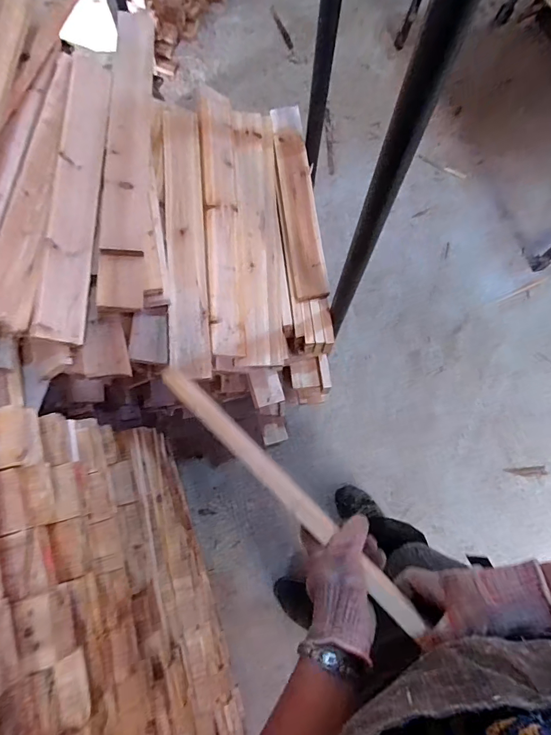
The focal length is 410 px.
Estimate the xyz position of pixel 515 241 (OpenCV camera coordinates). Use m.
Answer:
(0.908, -0.476, 1.556)

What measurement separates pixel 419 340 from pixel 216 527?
89.1 cm

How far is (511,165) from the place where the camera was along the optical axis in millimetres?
1597

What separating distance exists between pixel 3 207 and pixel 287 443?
0.981 metres

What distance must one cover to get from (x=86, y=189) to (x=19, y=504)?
0.454 metres

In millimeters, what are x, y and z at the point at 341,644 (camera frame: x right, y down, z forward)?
(61, 258, 383)

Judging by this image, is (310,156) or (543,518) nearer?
(310,156)

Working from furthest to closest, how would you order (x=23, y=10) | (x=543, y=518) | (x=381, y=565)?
(x=543, y=518), (x=23, y=10), (x=381, y=565)

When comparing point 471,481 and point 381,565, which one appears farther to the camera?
point 471,481

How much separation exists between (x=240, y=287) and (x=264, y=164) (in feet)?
0.903

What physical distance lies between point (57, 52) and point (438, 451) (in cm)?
132.7

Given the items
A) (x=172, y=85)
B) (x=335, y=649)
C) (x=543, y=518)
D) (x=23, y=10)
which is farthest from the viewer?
(x=172, y=85)

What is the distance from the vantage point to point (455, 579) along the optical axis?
0.432 m

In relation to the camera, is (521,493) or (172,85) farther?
(172,85)

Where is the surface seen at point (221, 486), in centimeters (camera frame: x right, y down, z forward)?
(-16.8, 37.2, 128.0)

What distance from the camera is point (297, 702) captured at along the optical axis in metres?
0.364

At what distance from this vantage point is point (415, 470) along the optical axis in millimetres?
1284

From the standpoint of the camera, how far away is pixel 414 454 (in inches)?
51.16

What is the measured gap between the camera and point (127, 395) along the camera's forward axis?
2.873 feet

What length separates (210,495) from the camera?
4.159ft

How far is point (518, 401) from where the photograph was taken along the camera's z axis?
52.93 inches

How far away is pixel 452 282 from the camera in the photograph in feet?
4.898

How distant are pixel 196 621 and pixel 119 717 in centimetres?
30.4
